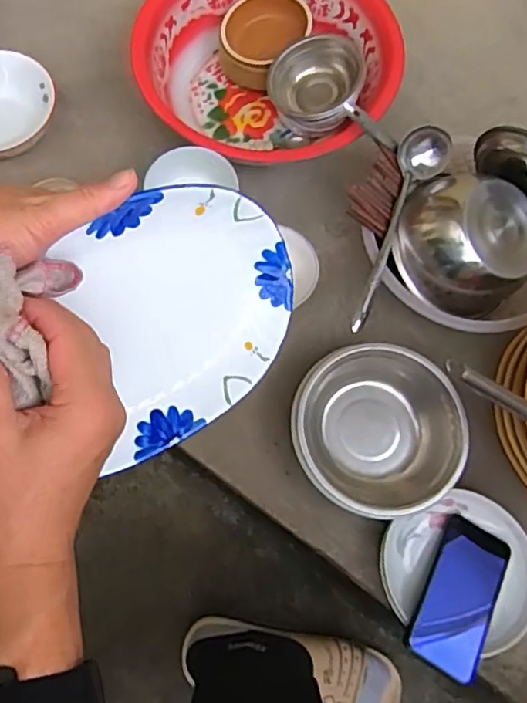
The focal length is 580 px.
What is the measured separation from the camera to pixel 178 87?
2.855 ft

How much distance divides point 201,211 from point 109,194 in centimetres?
10.4

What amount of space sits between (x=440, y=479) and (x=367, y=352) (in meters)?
0.163

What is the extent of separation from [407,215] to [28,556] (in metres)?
0.633

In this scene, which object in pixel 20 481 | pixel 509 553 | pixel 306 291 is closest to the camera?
pixel 20 481

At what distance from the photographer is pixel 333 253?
33.38 inches

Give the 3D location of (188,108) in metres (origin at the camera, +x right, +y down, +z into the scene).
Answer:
(-0.120, -0.387, 0.885)

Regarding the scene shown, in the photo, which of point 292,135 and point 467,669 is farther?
point 292,135

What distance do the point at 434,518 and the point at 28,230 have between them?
2.009ft

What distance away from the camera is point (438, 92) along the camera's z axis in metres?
0.946

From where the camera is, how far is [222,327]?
1.543 feet

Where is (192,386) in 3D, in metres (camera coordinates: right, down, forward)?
(-0.057, 0.026, 0.458)

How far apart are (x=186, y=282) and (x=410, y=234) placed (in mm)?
421

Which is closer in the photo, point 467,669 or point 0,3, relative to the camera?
point 467,669

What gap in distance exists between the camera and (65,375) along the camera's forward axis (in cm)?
29.3

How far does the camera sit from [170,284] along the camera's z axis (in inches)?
17.32

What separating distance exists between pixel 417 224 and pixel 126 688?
69.0cm

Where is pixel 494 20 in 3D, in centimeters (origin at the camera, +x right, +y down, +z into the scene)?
(38.9, -56.6, 100.0)

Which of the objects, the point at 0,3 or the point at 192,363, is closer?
the point at 192,363

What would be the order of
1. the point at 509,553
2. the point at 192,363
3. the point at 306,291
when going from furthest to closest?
the point at 509,553
the point at 306,291
the point at 192,363

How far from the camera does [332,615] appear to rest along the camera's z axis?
2.654 feet

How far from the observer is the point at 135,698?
2.455 ft

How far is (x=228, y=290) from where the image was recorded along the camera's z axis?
18.38 inches
